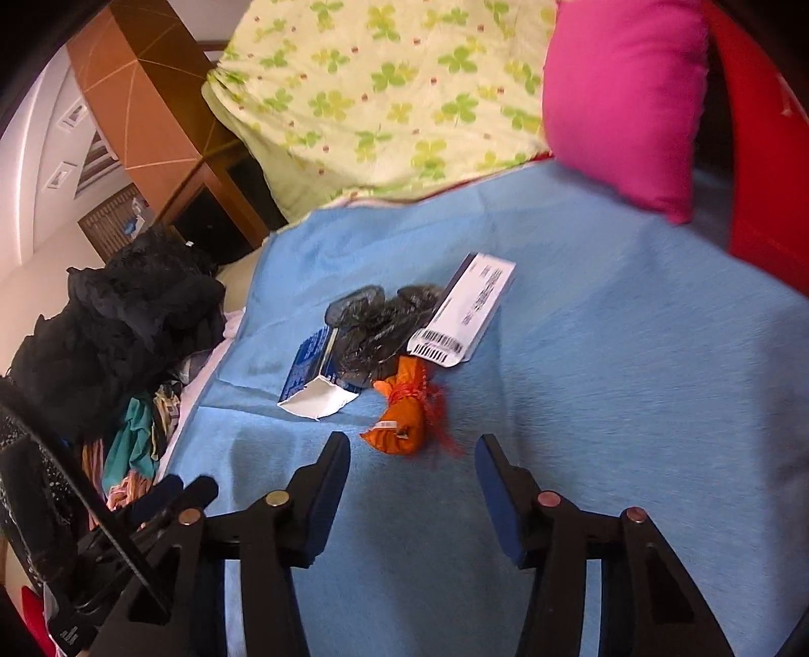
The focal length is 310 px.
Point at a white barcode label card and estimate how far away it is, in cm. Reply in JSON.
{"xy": [448, 340], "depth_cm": 21.4}
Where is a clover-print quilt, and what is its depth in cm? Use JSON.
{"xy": [349, 99], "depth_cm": 64.5}
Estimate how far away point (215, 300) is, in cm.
67.3
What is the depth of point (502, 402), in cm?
19.3
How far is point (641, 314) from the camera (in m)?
0.18
